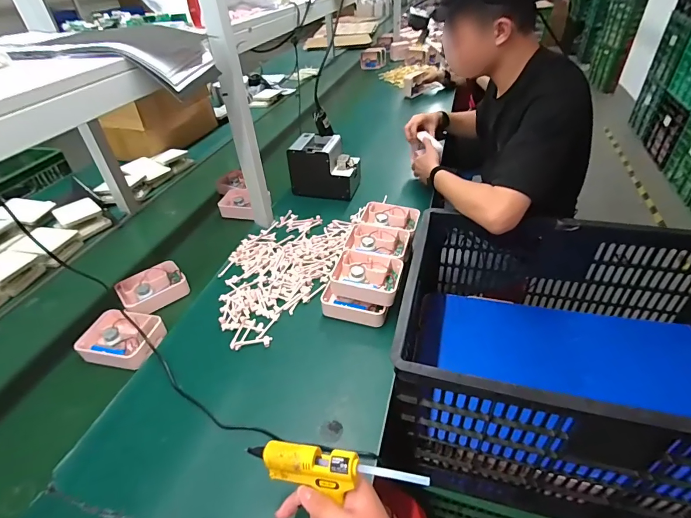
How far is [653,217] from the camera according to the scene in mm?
2261

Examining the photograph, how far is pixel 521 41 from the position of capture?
0.859m

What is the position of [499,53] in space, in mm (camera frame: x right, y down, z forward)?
(361, -482, 876)

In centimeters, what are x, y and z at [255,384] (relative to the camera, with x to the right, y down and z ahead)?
(-15.4, 21.5, 64.3)

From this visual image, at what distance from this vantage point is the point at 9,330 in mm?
851

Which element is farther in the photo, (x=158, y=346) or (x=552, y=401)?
(x=158, y=346)

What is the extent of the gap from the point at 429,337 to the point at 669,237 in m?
0.552

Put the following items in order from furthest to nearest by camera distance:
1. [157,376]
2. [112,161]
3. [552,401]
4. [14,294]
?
[112,161]
[14,294]
[157,376]
[552,401]

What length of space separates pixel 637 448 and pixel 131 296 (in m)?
0.931

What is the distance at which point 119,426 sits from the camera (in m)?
0.578

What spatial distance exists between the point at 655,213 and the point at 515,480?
229.0 cm

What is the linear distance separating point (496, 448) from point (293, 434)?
1.178ft

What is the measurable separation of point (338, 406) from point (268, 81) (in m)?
1.782

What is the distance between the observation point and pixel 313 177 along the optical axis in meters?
1.062

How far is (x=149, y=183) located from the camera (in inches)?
47.38

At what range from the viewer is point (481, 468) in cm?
71.2

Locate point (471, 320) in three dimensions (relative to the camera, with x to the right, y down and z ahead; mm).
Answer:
(324, 158, 959)

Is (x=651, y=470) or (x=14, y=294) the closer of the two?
(x=651, y=470)

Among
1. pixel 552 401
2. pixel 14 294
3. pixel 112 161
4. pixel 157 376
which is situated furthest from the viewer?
pixel 112 161

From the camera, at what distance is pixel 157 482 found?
20.63 inches

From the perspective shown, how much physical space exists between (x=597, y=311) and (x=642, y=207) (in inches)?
72.34

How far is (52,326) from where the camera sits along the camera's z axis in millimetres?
936
